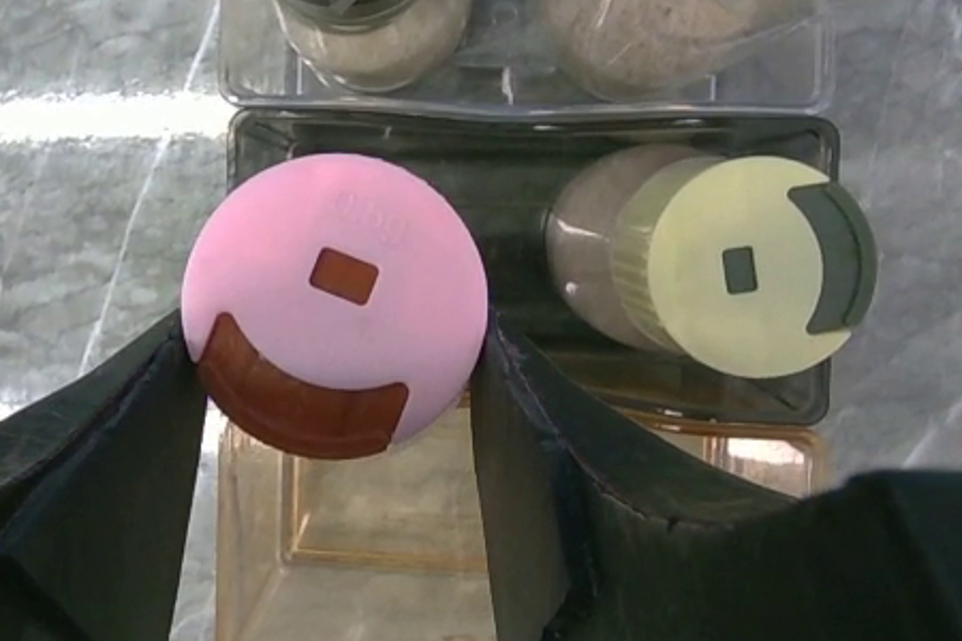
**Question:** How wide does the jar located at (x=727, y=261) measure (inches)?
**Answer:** Maybe 1.7 in.

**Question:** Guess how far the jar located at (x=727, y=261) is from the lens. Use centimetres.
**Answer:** Somewhere near 17.4 cm.

